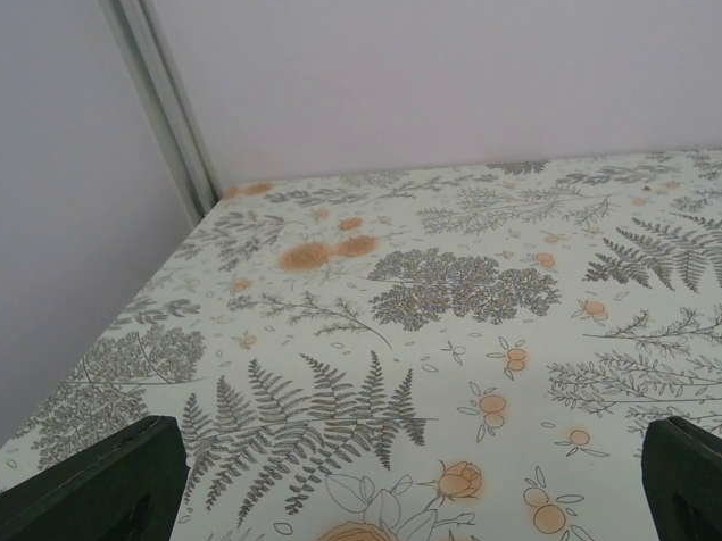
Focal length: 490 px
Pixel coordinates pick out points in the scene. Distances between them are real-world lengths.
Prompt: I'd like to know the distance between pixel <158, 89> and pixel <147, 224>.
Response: 0.127 m.

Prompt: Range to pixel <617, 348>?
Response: 0.252 m.

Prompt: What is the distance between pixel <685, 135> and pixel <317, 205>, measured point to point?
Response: 0.344 m.

